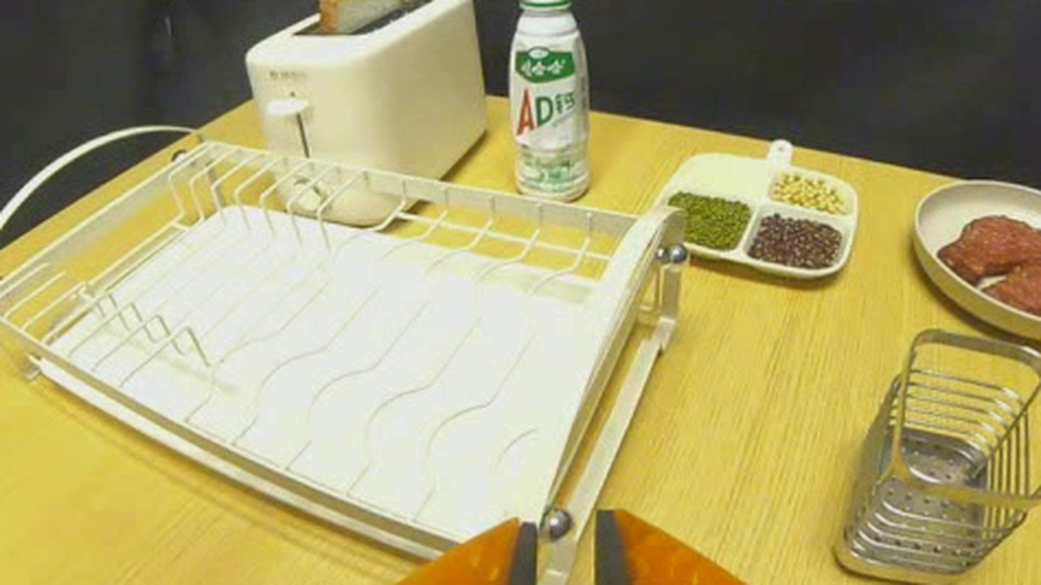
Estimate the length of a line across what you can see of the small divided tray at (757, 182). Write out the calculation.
Actual size ≈ 16.3 cm
Edge pixels: (666, 181), (856, 225)
Size in pixels = sqrt((856 - 666)^2 + (225 - 181)^2) = 195 px
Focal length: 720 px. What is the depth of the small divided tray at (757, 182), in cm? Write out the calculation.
Distance from the camera = focal length * actual size / size in pixels = 720 * 16.3 / 195 = 60.2 cm
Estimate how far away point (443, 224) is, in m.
0.53
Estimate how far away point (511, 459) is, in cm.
35.4
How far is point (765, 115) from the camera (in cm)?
74.9
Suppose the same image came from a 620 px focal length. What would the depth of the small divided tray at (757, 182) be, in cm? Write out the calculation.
Distance from the camera = focal length * actual size / size in pixels = 620 * 16.3 / 195 = 51.8 cm
